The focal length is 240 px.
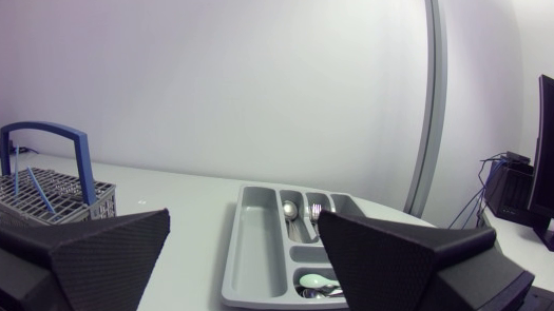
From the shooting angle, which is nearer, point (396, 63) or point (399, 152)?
point (396, 63)

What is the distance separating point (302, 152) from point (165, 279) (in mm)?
624

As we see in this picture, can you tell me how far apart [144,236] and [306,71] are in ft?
2.549

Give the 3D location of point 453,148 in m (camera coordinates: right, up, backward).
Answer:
(0.826, 0.032, -0.896)

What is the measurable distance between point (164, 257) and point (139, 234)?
32.8 centimetres

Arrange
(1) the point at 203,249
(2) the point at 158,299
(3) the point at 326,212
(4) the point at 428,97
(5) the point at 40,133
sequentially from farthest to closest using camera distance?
(5) the point at 40,133 → (4) the point at 428,97 → (1) the point at 203,249 → (2) the point at 158,299 → (3) the point at 326,212

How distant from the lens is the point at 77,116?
685 mm

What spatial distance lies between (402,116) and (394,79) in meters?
0.146

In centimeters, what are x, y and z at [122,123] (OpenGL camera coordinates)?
(-54.4, 11.4, -72.2)

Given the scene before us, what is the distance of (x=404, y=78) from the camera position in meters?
0.815

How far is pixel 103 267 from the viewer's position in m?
0.048

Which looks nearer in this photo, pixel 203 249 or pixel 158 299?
pixel 158 299

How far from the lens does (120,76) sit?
0.683 metres

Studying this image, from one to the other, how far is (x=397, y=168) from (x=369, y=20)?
581 millimetres

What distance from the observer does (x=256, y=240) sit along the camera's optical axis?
1.453 ft

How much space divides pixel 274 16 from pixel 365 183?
693 mm

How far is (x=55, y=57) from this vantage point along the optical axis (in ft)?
1.992

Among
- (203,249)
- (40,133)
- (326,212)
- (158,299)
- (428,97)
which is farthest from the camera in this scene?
(40,133)

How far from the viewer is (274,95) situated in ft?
2.536

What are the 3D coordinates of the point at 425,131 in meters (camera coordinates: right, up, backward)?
(0.460, 0.072, -0.634)

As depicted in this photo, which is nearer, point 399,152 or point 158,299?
point 158,299

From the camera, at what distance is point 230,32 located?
706mm

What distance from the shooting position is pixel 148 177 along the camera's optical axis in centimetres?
67.5
